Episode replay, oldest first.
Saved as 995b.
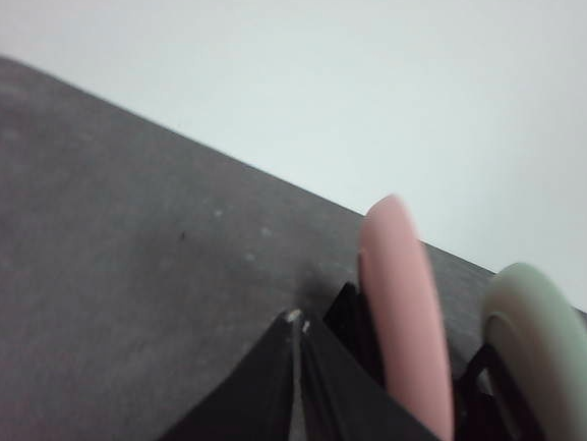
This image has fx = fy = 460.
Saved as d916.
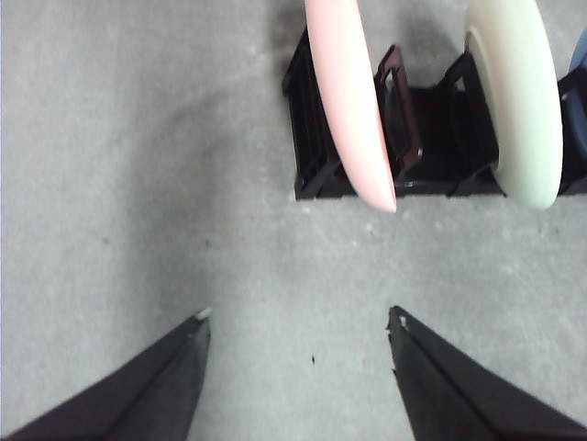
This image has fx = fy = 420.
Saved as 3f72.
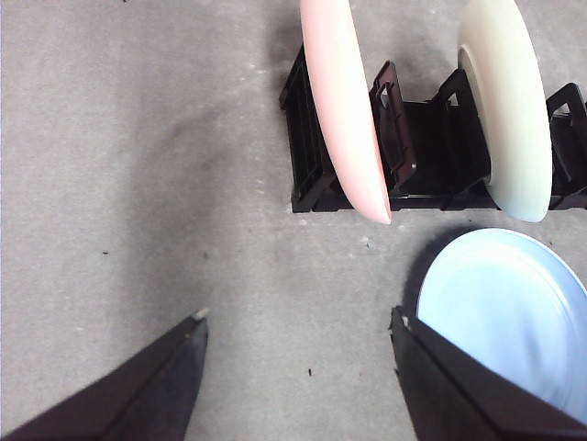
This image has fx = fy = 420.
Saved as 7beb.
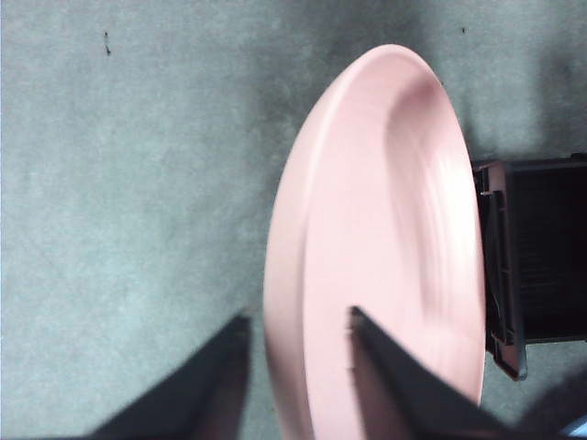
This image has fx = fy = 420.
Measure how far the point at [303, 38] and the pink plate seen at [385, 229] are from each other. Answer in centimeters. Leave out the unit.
14.3

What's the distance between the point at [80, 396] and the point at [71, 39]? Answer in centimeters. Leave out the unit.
24.1

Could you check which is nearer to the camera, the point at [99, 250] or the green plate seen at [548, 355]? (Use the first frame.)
green plate seen at [548, 355]

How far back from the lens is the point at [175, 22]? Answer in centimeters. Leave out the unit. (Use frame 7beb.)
27.6

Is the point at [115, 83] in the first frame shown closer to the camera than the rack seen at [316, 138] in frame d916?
No.

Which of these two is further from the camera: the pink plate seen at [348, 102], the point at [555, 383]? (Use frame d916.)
point at [555, 383]

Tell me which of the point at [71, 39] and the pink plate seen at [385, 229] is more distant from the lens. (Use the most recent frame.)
point at [71, 39]

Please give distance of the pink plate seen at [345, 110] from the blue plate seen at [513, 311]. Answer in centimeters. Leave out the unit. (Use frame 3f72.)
28.1

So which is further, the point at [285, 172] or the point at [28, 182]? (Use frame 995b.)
point at [285, 172]

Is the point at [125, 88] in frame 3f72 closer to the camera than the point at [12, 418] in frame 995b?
No.

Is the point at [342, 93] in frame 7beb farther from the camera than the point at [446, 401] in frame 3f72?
Yes.

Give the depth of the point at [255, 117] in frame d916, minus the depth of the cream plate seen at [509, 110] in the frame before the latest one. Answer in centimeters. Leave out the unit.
9.4

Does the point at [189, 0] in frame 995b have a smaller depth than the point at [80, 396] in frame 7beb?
No.

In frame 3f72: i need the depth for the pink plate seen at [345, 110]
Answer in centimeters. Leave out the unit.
24.1

